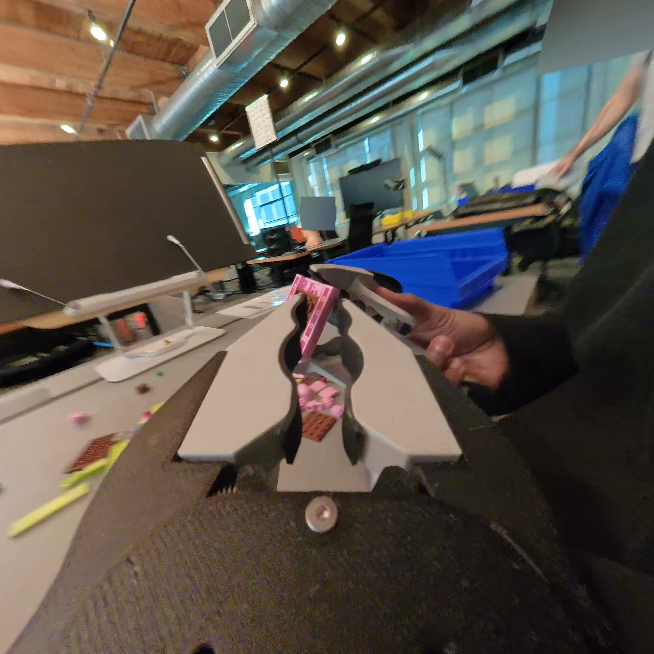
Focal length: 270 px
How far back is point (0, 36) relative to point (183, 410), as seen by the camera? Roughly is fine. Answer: 272 cm
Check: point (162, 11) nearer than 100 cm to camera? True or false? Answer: false
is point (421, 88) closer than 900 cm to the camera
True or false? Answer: true
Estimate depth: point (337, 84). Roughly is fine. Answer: 427 cm
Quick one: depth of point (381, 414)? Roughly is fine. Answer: 7 cm
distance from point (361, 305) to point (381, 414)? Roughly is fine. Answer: 13 cm
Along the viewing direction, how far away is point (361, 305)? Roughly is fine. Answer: 19 cm
